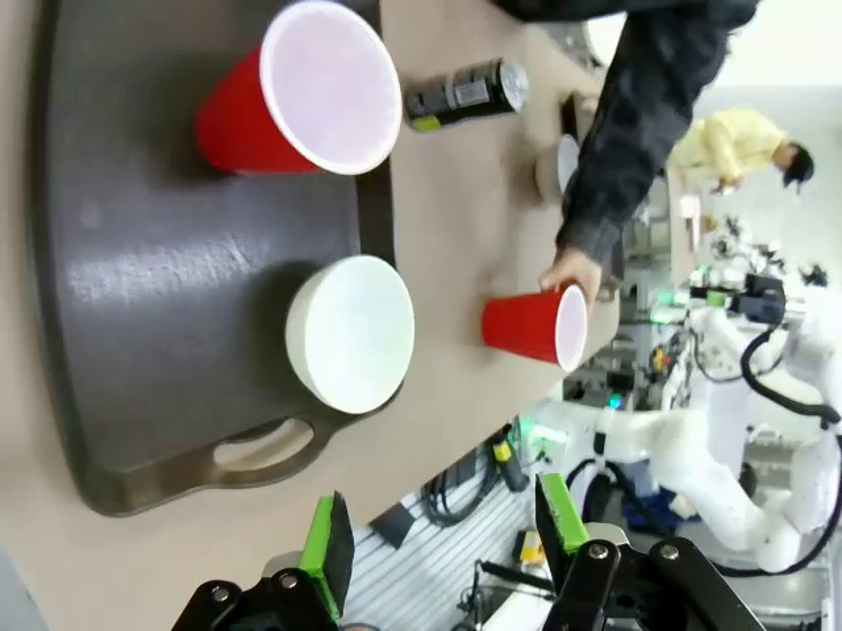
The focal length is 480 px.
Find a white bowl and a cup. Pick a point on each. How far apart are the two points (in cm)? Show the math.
White bowl: at (351, 318), depth ~ 34.8 cm
Cup: at (311, 101), depth ~ 27.5 cm
Gap across the image ~ 13.8 cm
Depth gap = 34.8 - 27.5 = 7.3 cm
Straight-line distance = sqrt(gap across the image**2 + depth gap**2) = sqrt(13.8**2 + 7.3**2) = 15.6 cm
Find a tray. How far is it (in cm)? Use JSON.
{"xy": [171, 263], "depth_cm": 29.0}
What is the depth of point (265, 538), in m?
0.374
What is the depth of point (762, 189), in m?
2.843
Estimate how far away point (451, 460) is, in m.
0.577
